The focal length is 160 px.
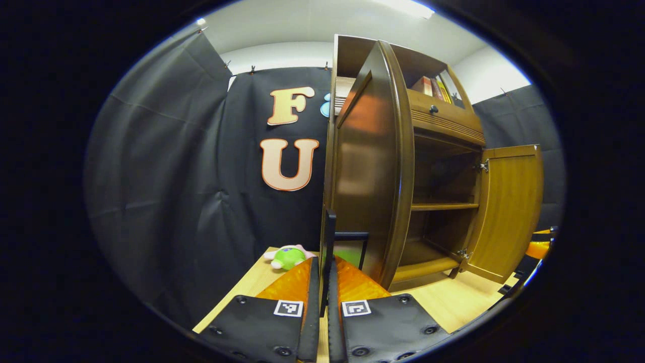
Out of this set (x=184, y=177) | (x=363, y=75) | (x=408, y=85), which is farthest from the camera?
(x=408, y=85)

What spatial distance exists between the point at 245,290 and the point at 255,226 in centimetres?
55.4

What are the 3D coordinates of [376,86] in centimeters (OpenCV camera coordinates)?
(6.8, -13.4, 15.6)

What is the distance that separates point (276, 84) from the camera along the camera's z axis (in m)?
0.88

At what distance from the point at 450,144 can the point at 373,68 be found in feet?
1.46

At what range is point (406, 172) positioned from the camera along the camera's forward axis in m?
0.12

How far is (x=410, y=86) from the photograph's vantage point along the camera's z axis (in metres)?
0.72

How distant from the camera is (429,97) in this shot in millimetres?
362

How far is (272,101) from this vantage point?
872 mm

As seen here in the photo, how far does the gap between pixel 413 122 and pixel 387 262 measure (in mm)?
412

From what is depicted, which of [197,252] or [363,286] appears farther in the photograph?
[197,252]

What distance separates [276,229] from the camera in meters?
0.91

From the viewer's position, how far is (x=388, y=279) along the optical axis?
0.385ft

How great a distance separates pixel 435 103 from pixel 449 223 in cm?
58.2

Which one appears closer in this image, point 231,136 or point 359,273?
point 359,273

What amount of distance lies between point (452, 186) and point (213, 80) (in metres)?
1.48

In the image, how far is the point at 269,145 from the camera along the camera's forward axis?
86.4cm

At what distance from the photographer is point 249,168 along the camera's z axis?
890mm

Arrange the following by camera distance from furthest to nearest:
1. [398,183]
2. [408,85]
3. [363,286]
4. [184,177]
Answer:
[408,85]
[184,177]
[398,183]
[363,286]

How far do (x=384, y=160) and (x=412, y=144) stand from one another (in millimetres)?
34

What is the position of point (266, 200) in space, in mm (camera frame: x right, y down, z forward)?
(-316, 112, 895)

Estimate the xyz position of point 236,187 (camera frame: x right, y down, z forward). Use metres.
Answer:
(-0.505, 0.029, 0.865)

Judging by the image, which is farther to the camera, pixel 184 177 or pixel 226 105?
pixel 226 105
